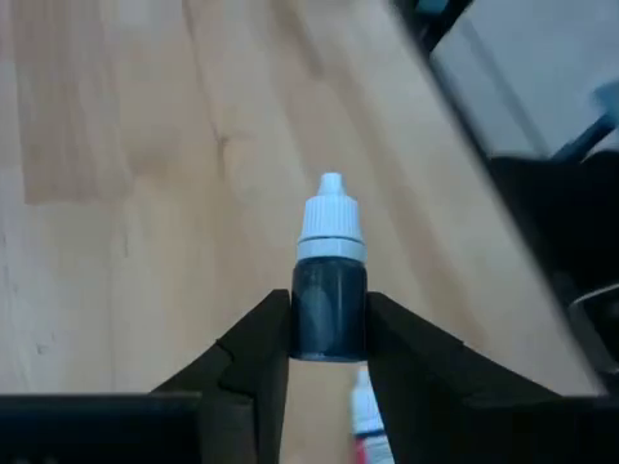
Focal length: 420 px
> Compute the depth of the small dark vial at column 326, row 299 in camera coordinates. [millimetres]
Roughly 97 millimetres
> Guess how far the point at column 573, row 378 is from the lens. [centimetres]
Roughly 24.1 centimetres
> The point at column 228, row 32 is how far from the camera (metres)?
Roughly 0.264 metres
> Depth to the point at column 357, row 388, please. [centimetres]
Roughly 17.7 centimetres
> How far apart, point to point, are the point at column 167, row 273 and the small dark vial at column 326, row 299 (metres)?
Roughly 0.103 metres
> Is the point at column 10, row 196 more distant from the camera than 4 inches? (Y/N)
Y
